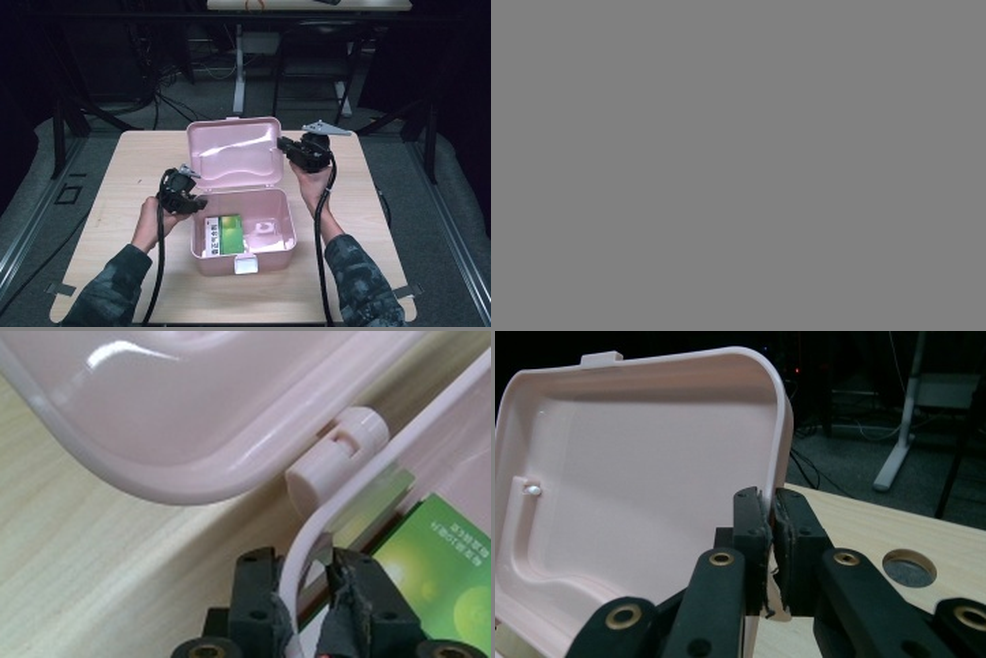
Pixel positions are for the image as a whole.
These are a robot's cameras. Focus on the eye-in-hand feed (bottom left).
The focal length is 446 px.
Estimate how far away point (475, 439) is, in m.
0.23
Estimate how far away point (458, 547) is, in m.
0.18
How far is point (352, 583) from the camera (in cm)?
9.4
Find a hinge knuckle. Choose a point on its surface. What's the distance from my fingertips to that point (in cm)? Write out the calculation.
Where the fingertips would meet: at (304, 588), depth ≈ 11.2 cm
Hinge knuckle: at (333, 447), depth ≈ 10.7 cm
Forward = object depth − fingertip depth = 10.7 − 11.2 = -0.5 cm
Right of the fingertips ≈ 0.6 cm
Down from the fingertips ≈ -3.4 cm
Straight-line distance = √(forward² + right² + down²) = √((-0.5)² + 0.6² + (-3.4)²) = 3.5 cm
